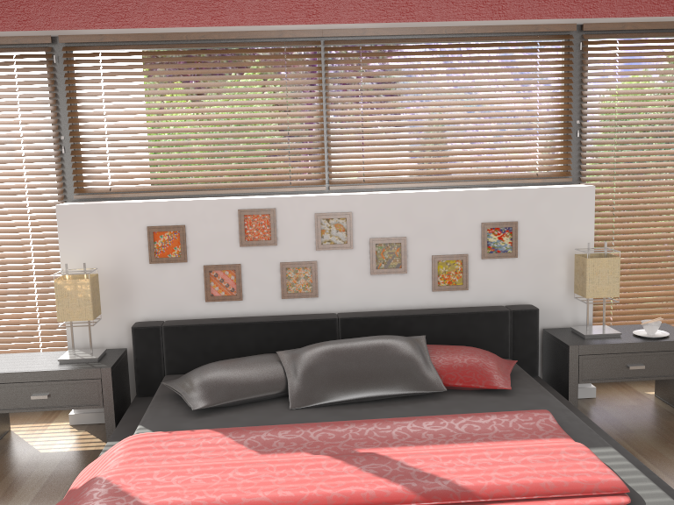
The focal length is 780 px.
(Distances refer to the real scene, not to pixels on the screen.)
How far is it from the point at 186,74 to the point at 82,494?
2523mm

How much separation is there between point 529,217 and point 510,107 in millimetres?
674

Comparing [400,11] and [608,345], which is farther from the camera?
[400,11]

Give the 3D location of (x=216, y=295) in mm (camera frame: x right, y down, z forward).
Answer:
(-653, 236, 4201)

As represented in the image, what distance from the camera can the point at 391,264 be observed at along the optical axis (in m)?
4.25

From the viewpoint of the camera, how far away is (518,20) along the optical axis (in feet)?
14.0

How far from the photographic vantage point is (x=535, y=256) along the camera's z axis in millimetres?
4303

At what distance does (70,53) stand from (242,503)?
295 centimetres

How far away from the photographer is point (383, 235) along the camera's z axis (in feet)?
13.9

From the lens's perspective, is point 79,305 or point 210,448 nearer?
point 210,448

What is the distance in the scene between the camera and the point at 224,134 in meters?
4.39

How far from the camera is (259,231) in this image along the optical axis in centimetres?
418

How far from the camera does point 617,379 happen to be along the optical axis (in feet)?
13.0

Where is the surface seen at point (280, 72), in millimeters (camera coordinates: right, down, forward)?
(-319, -1015, 4421)

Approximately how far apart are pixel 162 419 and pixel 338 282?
1.32m

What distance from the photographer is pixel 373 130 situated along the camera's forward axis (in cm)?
444

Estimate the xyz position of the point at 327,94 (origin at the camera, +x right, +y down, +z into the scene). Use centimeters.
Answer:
(-5, -89, 440)

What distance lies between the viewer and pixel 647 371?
3968mm

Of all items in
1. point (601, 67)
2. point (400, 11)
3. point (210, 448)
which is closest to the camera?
point (210, 448)

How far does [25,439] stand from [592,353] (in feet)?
9.68

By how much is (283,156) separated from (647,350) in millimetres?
2201

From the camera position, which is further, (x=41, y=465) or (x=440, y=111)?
(x=440, y=111)

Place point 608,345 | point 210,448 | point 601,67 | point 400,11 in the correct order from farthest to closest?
1. point 601,67
2. point 400,11
3. point 608,345
4. point 210,448
